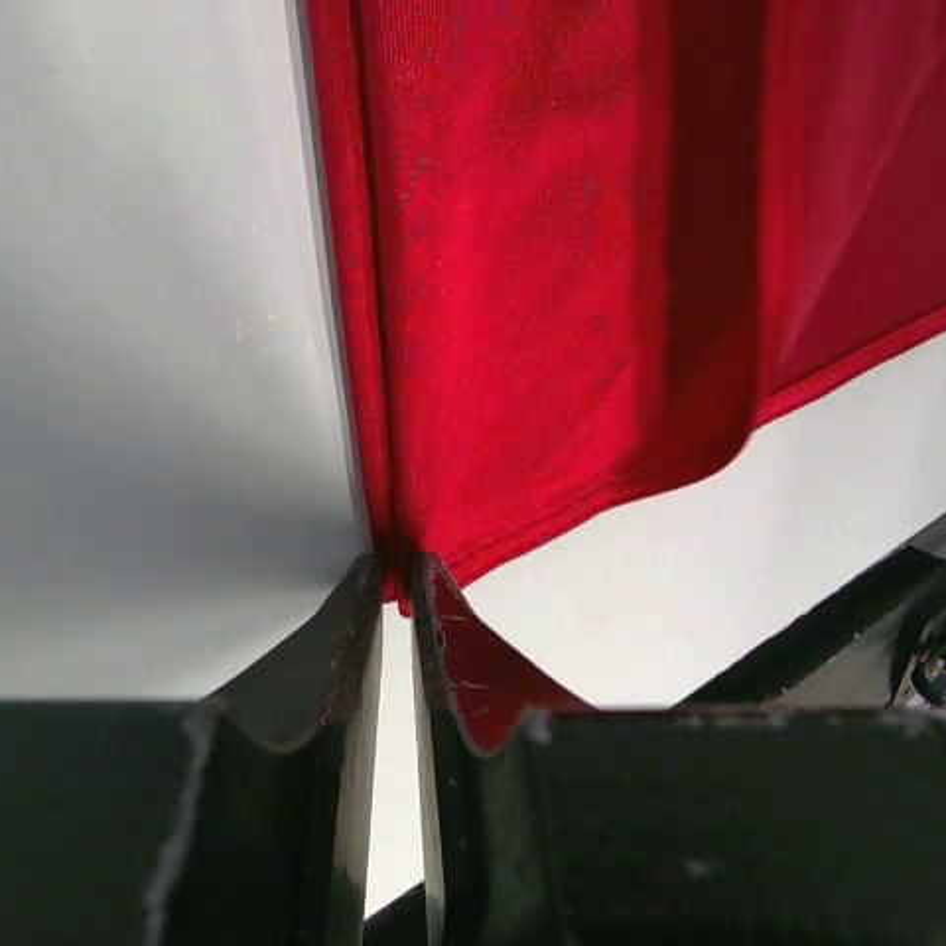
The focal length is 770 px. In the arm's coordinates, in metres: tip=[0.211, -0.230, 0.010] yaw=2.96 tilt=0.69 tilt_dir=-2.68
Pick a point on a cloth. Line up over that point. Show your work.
Cloth: pixel (633, 225)
Spot straight below the gripper: (376, 557)
Error right in the image ≈ 0.058 m
Error up in the image ≈ 0.059 m
Image right, in the arm's axes = (cos(yaw), sin(yaw)) = (cos(2.96), sin(2.96)) = (-0.984, 0.181)
Image up, in the arm's axes = (-sin(yaw), cos(yaw)) = (-0.181, -0.984)
Move = error right · image right + error up · image up = 0.058 · (-0.984, 0.181) + 0.059 · (-0.181, -0.984) = (-0.068, -0.048) m
Goal = tip + move = (0.211, -0.230) + (-0.068, -0.048) = (0.143, -0.278) m
Length of the move = √((-0.068)² + (-0.048)²) = 0.083 m
Lined up before moving (within 0.02 m)? 0.083 ≥ 0.02, so no
